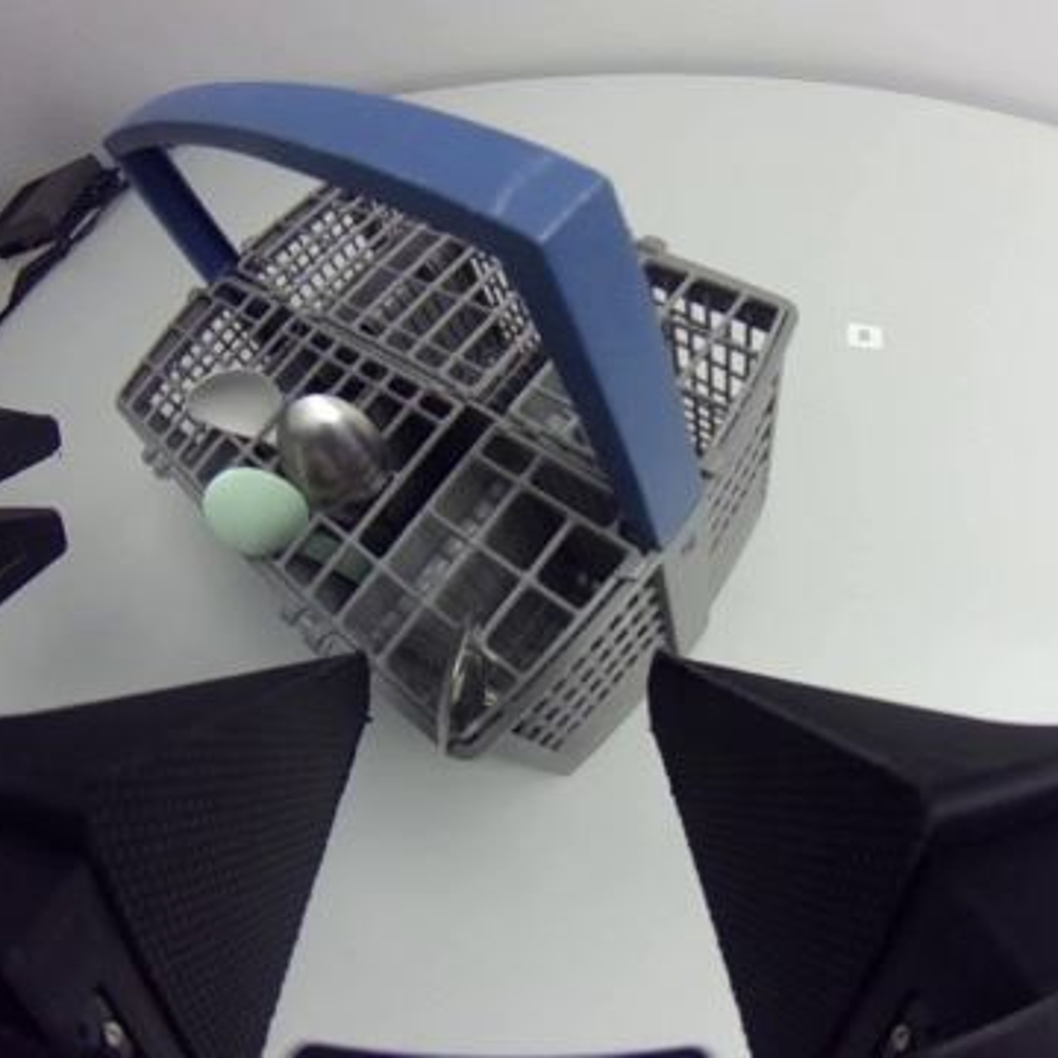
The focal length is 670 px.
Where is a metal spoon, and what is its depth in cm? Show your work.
Position in the image: (327, 442)
Edge pixels: (289, 403), (369, 497)
Span in the image = sqrt((369 - 289)**2 + (497 - 403)**2) = 123 px
Physical span ~ 3.3 cm
Distance = focal length * physical span / span in the image = 670 * 3.3 / 123 = 18.0 cm
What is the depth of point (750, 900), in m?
0.08
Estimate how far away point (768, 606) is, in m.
0.25
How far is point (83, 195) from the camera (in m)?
0.68
